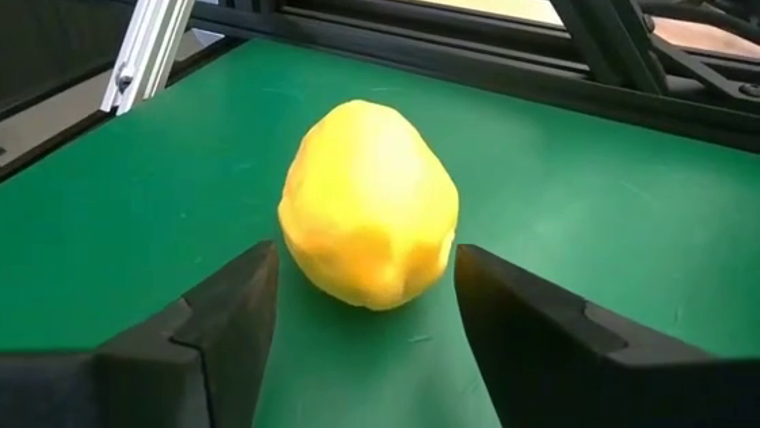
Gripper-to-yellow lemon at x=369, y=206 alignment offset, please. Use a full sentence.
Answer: Aiming the tool tip at the yellow lemon at x=369, y=206 without moving forward requires 0.1 cm left and 1.4 cm up.
